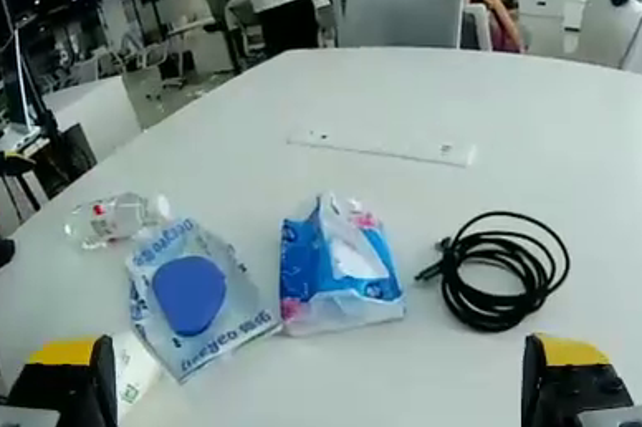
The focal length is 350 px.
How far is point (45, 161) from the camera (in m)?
1.610
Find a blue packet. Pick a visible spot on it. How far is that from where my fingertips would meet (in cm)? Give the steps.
Where the fingertips would meet: pixel (337, 327), depth: about 12.8 cm
Blue packet: pixel (338, 268), depth: about 27.6 cm
Forward = object depth - fingertip depth = 27.6 - 12.8 = 14.8 cm
Right of the fingertips: about 1.3 cm
Down from the fingertips: about 1.2 cm
Straight-line distance = sqrt(forward^2 + right^2 + down^2) = sqrt(14.8^2 + 1.3^2 + 1.2^2) = 14.9 cm
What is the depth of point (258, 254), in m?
0.385
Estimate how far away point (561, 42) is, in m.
2.029
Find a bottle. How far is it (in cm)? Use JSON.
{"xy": [113, 219], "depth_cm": 43.8}
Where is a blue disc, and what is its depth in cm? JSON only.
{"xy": [187, 285], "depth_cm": 35.5}
